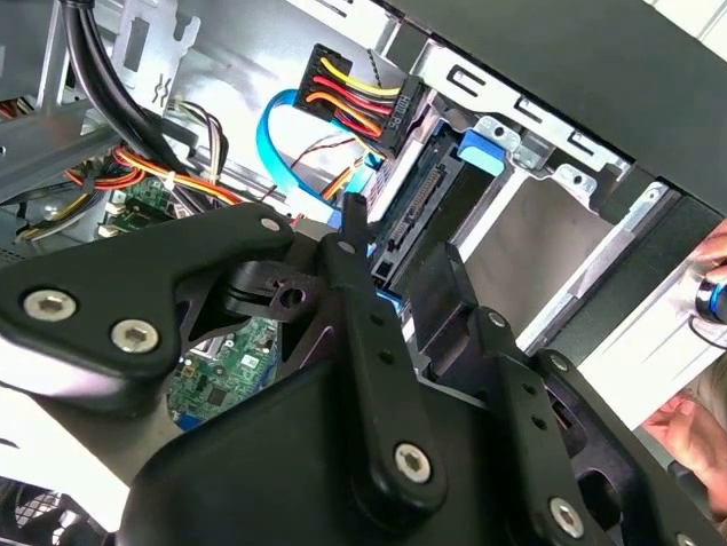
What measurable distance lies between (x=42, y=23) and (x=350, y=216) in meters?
0.24

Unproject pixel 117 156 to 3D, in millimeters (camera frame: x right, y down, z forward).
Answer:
(-133, -63, 242)

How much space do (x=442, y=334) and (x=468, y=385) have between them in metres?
0.02

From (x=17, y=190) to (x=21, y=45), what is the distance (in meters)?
0.10

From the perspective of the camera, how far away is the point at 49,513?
1.046 ft

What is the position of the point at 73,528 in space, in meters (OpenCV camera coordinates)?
(-0.200, 0.176, 0.310)

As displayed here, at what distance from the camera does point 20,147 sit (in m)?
0.20

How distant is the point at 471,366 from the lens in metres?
0.11

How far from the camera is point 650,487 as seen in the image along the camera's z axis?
0.291 feet

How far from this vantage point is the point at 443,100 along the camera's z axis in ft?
0.55

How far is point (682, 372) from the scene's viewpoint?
1.345 feet

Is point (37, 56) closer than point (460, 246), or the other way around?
point (460, 246)

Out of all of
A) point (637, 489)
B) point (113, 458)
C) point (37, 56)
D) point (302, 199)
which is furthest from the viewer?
point (37, 56)

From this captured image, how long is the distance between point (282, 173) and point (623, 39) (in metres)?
0.11

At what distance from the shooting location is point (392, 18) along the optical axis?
13.2 centimetres

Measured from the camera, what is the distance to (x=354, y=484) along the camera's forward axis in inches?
2.55

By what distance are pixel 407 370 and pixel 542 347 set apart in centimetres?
12.2

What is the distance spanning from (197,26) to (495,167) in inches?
6.86

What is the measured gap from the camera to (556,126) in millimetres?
146

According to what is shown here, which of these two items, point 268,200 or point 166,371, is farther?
point 268,200

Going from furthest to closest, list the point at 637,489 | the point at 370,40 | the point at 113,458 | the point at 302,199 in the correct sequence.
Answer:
1. the point at 302,199
2. the point at 370,40
3. the point at 637,489
4. the point at 113,458

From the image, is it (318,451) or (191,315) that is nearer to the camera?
(318,451)

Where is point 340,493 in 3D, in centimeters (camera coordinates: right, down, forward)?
(-0.3, 3.1, 6.4)
